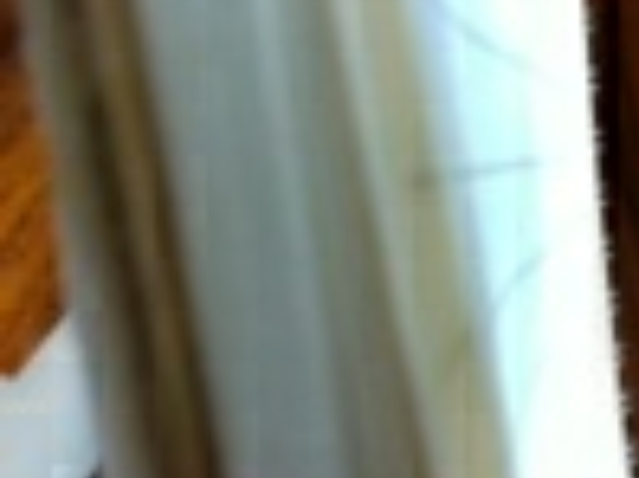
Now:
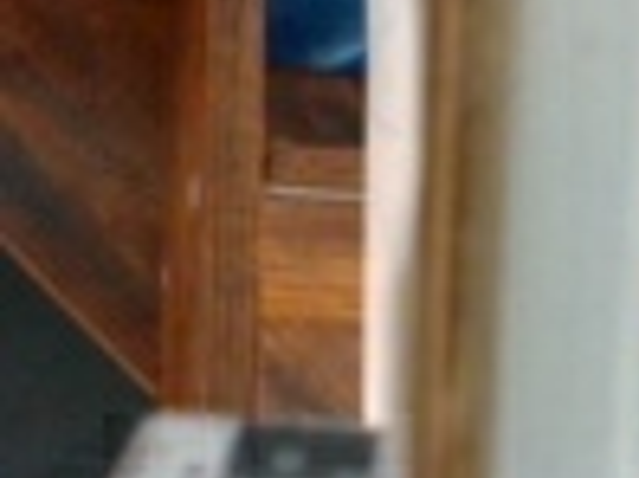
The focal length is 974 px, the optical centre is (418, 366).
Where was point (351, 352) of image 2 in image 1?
out of view
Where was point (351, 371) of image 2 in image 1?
out of view
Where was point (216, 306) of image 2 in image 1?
out of view
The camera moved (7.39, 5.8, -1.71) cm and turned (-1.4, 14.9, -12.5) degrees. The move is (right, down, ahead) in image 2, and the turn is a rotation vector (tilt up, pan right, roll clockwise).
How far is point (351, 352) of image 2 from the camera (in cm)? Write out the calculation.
In image 1: out of view, so can't triangulate
Depth ≈ 37.0 cm
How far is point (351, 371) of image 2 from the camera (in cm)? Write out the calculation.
In image 1: out of view, so can't triangulate
Depth ≈ 37.1 cm
